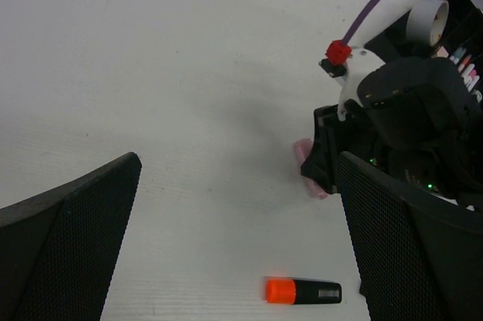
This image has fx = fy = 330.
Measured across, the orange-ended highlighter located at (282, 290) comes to 2.6 centimetres.
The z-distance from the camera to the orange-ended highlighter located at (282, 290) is 38.2 centimetres.
